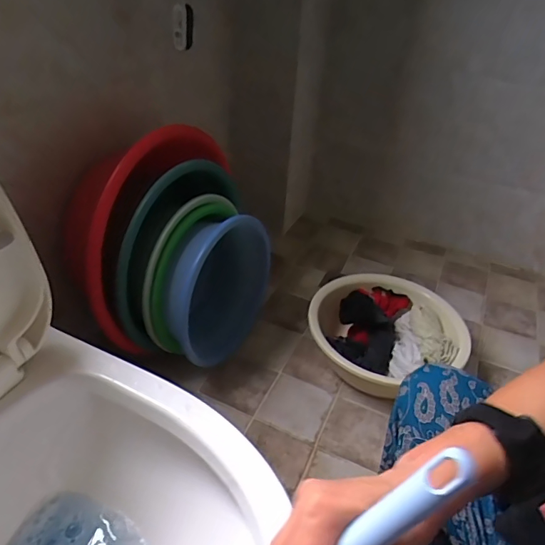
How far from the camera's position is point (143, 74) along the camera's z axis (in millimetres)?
1163

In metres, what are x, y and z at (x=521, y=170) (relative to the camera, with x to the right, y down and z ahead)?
(0.709, -0.289, 1.277)

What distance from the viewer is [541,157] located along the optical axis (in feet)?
4.041

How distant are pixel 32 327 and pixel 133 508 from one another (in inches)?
10.98

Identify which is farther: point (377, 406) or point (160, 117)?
point (160, 117)

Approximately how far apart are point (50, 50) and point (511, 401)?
2.892ft

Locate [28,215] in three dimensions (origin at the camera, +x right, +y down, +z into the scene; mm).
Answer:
(-491, -114, 902)

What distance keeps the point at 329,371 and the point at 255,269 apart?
323 millimetres

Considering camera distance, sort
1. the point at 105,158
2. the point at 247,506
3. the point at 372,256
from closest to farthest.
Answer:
1. the point at 247,506
2. the point at 105,158
3. the point at 372,256

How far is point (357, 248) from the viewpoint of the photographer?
5.182ft

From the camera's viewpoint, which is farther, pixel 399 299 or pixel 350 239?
pixel 350 239

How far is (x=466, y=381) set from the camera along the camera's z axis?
53.2 cm

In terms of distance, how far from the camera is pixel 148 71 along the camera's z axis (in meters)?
1.152

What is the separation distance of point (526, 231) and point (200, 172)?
1.108 metres

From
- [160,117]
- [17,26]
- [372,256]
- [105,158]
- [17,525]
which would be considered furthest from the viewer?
[372,256]

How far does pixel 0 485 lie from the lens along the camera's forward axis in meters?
0.590

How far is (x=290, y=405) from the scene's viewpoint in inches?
41.55

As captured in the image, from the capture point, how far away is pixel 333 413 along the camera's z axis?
1029 mm

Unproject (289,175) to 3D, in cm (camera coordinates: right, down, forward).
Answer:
(5.8, -33.6, 155.9)

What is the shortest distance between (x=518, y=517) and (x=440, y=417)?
203 millimetres

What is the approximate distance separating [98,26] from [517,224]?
1.339 m

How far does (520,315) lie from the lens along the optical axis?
1.373 m

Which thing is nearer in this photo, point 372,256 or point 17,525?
point 17,525
